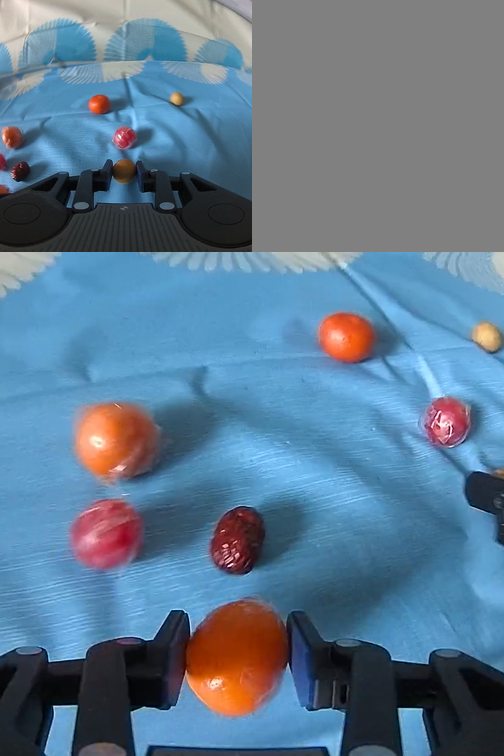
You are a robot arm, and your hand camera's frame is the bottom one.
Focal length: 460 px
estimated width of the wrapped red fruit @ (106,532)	3.1 cm.
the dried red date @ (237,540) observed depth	19.3 cm.
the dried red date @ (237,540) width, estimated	2.2 cm.
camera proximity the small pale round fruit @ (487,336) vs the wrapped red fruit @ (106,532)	The wrapped red fruit.
